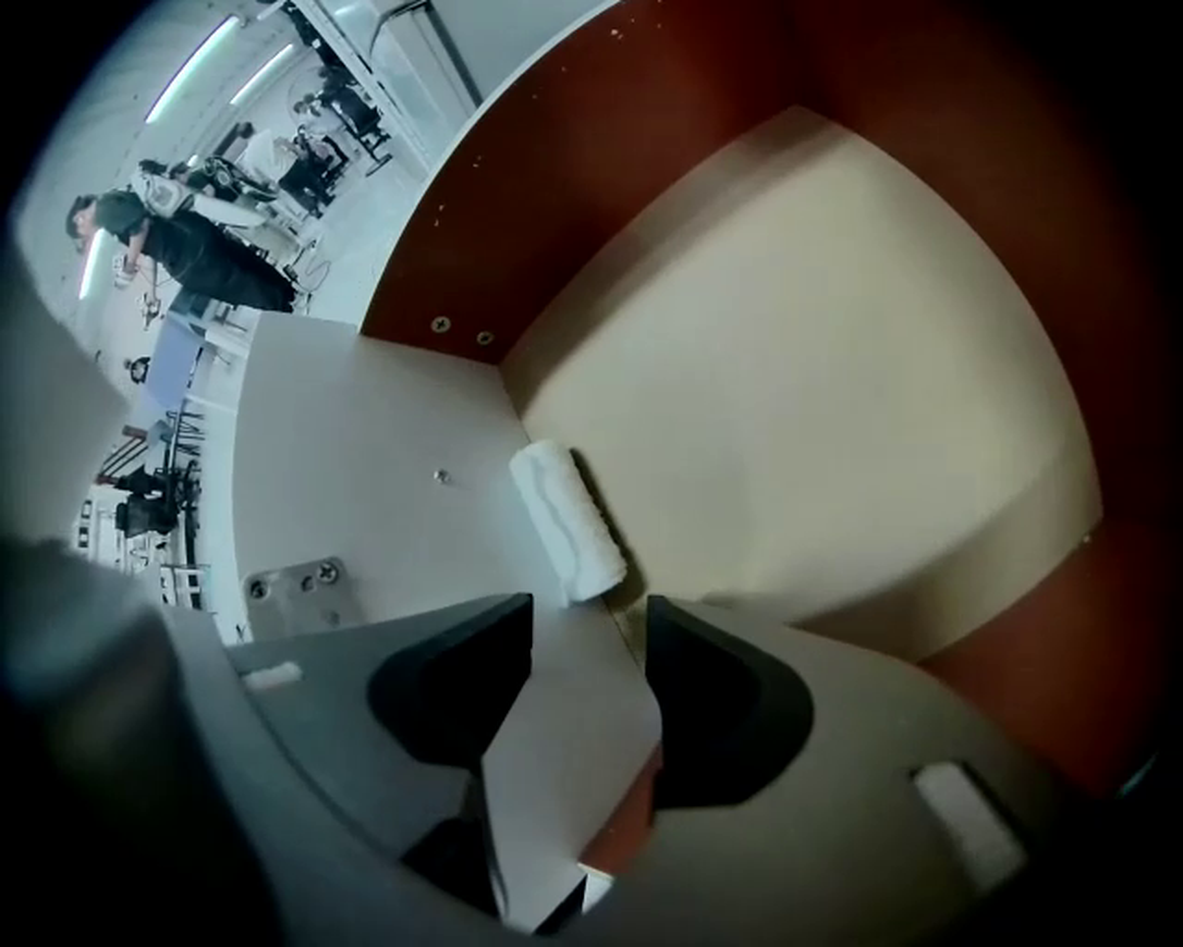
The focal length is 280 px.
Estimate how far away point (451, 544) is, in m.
0.11
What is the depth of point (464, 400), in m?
0.16
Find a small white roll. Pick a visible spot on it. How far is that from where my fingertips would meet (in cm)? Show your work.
Where the fingertips would meet: at (572, 597), depth: about 10.7 cm
Small white roll: at (568, 522), depth: about 13.5 cm
Forward = object depth - fingertip depth = 13.5 - 10.7 = 2.8 cm
Right of the fingertips: about -0.4 cm
Down from the fingertips: about -2.5 cm
Straight-line distance = sqrt(forward^2 + right^2 + down^2) = sqrt(2.8^2 + (-0.4)^2 + (-2.5)^2) = 3.8 cm
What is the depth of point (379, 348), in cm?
12.7
